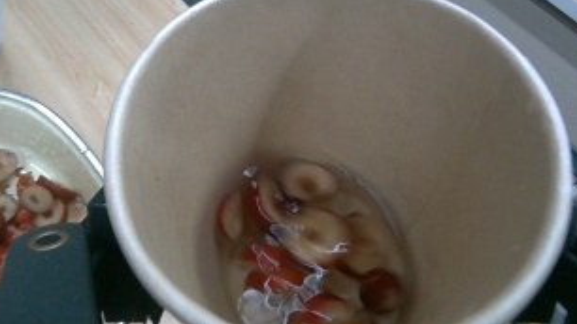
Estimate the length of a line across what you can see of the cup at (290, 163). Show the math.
Actual size ~ 7.7 cm
Edges: (106, 163), (568, 163)
Size in the image = 568 - 106 = 462 px
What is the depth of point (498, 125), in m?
0.09
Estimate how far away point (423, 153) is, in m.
0.12
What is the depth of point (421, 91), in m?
0.11
